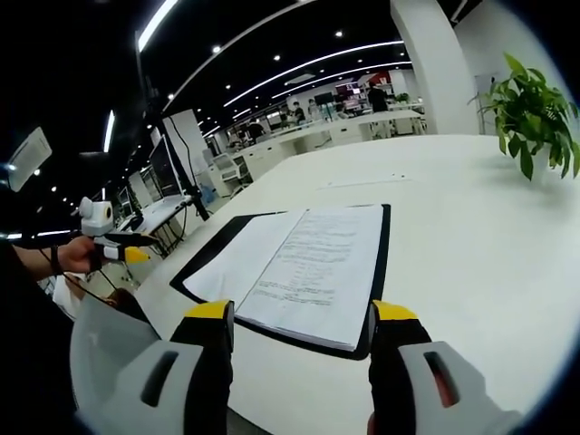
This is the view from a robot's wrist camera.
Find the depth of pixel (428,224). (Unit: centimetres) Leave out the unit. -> 29.1
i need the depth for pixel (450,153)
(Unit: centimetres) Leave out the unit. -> 51.0
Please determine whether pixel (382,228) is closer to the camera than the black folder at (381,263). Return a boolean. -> false
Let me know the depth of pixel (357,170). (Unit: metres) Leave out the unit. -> 0.622
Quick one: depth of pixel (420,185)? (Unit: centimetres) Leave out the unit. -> 40.6
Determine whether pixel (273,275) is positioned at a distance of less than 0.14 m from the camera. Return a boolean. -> false
